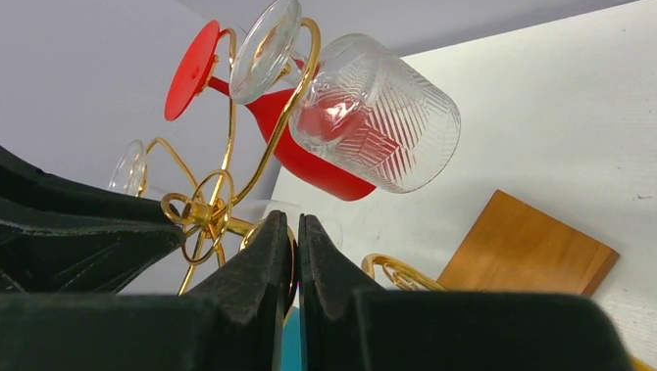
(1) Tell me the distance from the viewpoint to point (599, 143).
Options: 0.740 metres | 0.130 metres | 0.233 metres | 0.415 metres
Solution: 0.415 metres
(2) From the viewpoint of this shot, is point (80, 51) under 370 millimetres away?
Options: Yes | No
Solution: No
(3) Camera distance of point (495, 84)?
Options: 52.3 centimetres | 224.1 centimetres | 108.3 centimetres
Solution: 52.3 centimetres
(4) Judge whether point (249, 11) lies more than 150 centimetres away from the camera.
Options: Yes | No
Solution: No
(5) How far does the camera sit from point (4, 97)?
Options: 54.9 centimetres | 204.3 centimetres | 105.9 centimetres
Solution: 54.9 centimetres
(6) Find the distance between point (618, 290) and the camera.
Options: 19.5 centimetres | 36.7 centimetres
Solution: 36.7 centimetres
